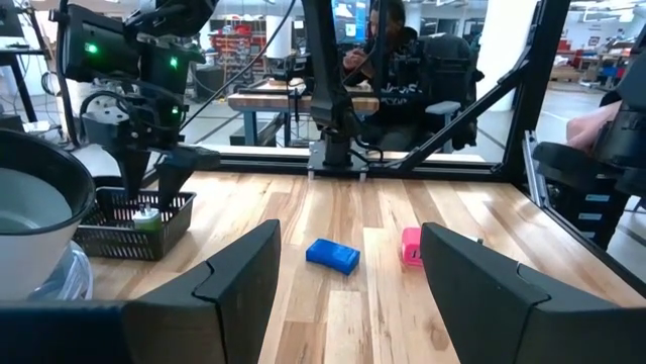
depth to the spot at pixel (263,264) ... 8.3cm
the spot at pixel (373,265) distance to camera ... 41.8cm
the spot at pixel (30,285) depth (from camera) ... 26.6cm
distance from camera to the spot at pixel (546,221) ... 52.7cm
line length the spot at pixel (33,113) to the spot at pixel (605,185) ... 453.1cm
